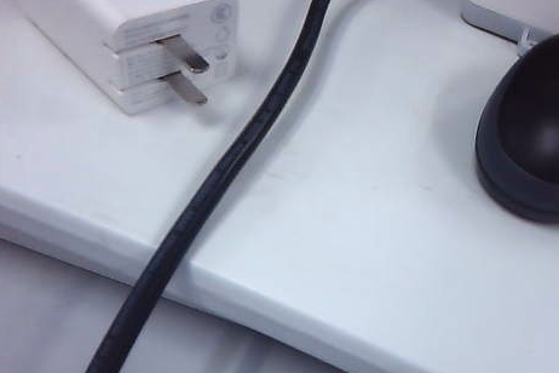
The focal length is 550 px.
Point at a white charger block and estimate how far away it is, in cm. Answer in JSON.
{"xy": [130, 12], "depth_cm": 15.4}
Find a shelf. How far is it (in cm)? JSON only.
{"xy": [419, 291], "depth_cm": 15.0}
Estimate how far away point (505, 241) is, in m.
0.17
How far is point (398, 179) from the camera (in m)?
0.18
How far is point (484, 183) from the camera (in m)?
0.18
